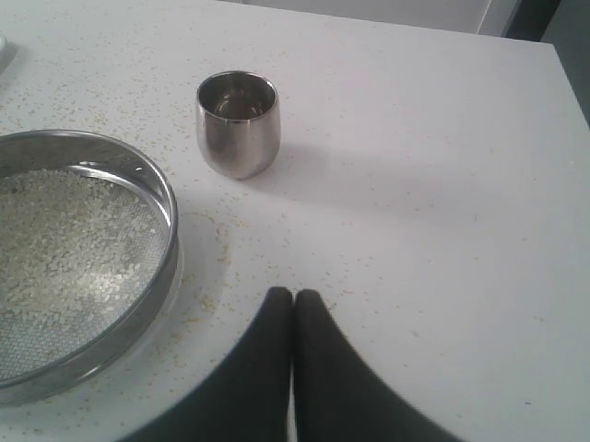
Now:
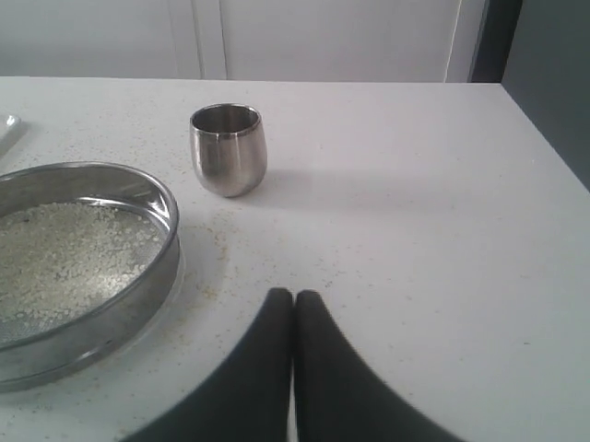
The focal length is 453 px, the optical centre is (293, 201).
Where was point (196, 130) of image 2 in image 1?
[203, 108]
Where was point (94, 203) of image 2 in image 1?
[87, 173]
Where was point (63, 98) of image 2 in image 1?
[54, 12]
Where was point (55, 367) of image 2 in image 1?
[44, 391]
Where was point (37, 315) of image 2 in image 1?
[26, 317]
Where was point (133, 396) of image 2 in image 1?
[123, 425]
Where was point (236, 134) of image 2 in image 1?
[248, 121]
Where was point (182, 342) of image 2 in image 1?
[176, 364]
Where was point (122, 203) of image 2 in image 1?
[118, 178]
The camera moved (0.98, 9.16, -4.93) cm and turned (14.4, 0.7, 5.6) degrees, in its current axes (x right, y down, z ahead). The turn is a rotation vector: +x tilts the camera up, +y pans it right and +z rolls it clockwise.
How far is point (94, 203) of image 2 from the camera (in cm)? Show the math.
Match in image 1: (87, 173)
Lens distortion: small
Corrected for the turn = (87, 173) rotated by (-14.4, -0.7, -5.6) degrees = (80, 309)
Shift in y = 309 − 203 = 106 px
Pixels from centre = 309 − 201 = 108 px
Depth = (focal length × move down − pixels from centre × move ahead) / shift = (453 × 9.16 − 108 × (-4.93)) / 106 = (4149.48 − (-532.44)) / 106 = 4681.92 / 106 = 44.2 cm
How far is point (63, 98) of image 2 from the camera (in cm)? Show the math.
Match in image 1: (54, 12)
Lens distortion: small
Corrected for the turn = (54, 12) rotated by (-14.4, -0.7, -5.6) degrees = (51, 157)
Shift in y = 157 − 98 = 59 px
Pixels from centre = 157 − 201 = -44 px
Depth = (focal length × move down − pixels from centre × move ahead) / shift = (453 × 9.16 − (-44) × (-4.93)) / 59 = (4149.48 − 216.92) / 59 = 3932.56 / 59 = 66.7 cm
